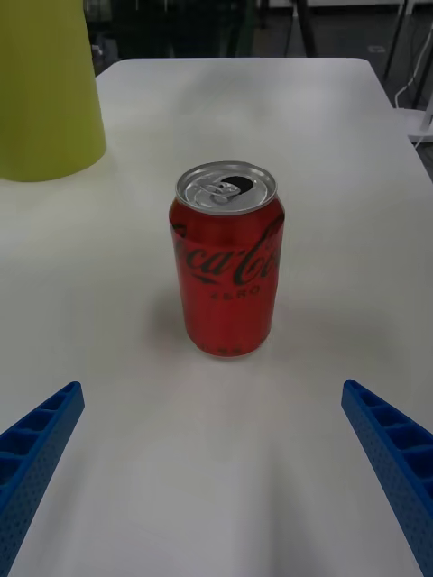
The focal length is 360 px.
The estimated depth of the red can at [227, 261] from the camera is one hundred eighty-five millimetres.
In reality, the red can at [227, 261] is sixty millimetres wide.
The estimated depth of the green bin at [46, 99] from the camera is three hundred ninety-nine millimetres.
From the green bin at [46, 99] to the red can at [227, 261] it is three hundred fifty-four millimetres.
